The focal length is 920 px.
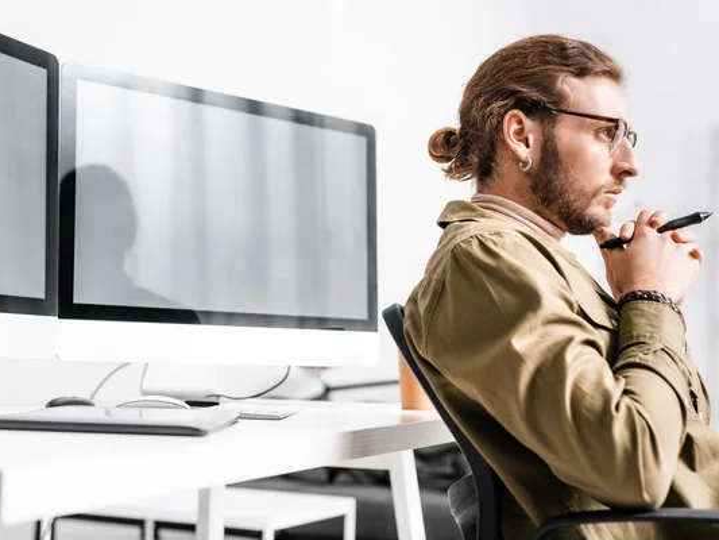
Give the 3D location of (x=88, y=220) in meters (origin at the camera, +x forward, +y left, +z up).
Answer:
(1.37, 0.41, 0.07)

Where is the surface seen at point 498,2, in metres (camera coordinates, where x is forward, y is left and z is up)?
(3.66, -0.55, 1.07)

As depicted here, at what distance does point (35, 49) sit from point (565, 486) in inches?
37.4

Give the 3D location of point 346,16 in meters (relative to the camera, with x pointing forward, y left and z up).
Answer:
(3.13, 0.05, 0.86)

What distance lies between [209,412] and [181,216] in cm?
47

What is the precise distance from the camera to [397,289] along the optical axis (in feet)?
10.6

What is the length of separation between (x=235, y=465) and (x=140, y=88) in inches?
30.8

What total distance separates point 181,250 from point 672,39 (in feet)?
9.82

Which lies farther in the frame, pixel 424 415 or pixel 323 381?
pixel 323 381

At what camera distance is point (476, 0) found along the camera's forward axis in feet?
11.7

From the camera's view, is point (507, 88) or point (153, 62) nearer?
point (507, 88)

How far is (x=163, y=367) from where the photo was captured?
2.54m

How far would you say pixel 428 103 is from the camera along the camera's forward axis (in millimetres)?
3376

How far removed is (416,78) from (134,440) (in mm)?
2650

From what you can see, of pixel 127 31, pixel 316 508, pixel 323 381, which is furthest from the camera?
pixel 323 381

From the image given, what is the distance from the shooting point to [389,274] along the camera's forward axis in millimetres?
3218

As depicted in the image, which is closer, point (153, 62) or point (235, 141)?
point (235, 141)

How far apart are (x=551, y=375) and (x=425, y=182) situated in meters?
2.41

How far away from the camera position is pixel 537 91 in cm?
132

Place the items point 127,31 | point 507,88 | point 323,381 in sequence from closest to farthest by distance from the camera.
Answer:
1. point 507,88
2. point 127,31
3. point 323,381

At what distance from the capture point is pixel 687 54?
150 inches

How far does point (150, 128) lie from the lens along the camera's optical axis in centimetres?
146

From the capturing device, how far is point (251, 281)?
1.55 meters
